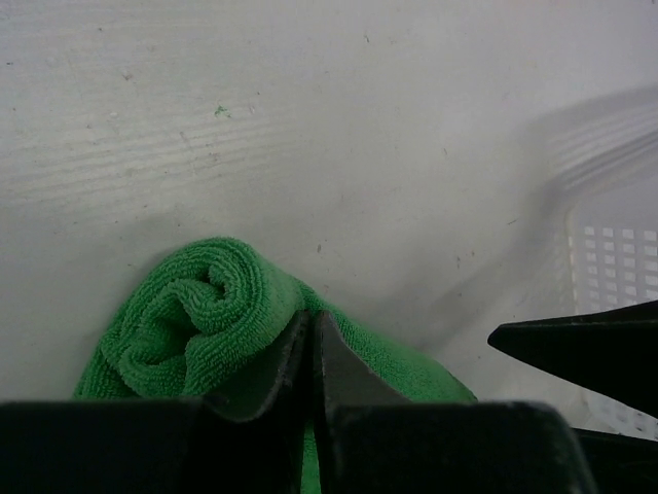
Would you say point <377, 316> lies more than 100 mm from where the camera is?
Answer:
yes
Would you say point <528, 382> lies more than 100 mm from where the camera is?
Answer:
yes
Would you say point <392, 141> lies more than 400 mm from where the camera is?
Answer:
no
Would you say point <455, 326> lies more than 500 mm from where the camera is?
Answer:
no
